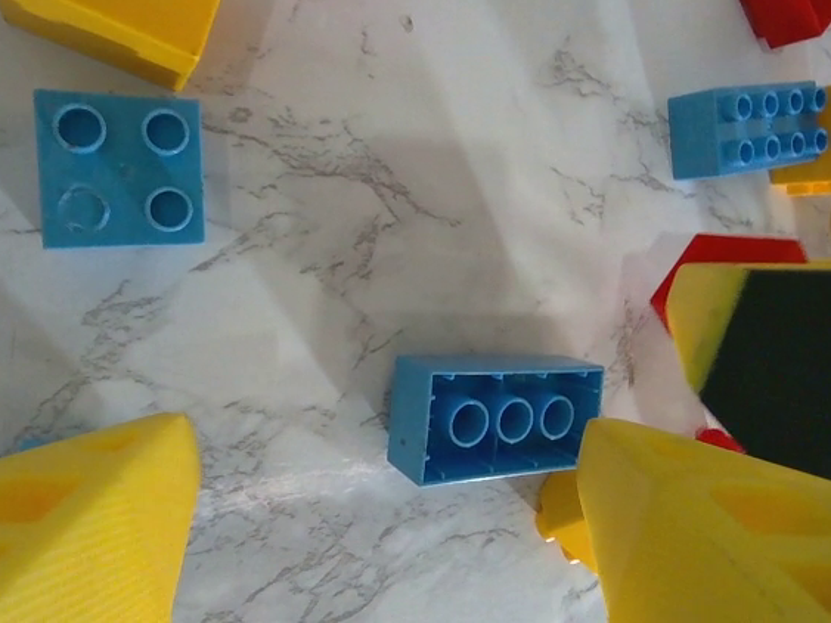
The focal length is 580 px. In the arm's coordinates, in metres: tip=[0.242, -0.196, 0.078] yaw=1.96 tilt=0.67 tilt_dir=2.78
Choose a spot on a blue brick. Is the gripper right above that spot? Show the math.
Blue brick: pixel (496, 421)
Spot straight below the gripper: (269, 365)
Offset right in the image ≈ 0.058 m
Offset up in the image ≈ -0.016 m
Image right, in the arm's axes = (cos(yaw), sin(yaw)) = (cos(1.96), sin(1.96)) = (-0.379, 0.925)
Image up, in the arm's axes = (-sin(yaw), cos(yaw)) = (-0.925, -0.379)
Move = offset right × image right + offset up × image up = 0.058 × (-0.379, 0.925) + (-0.016) × (-0.925, -0.379) = (-0.007, 0.060) m
Goal = tip + move = (0.242, -0.196) + (-0.007, 0.060) = (0.235, -0.136) m
Length of the move = √((-0.007)² + 0.060²) = 0.060 m
Lined up (within 0.02 m)? 0.060 ≥ 0.02, so no
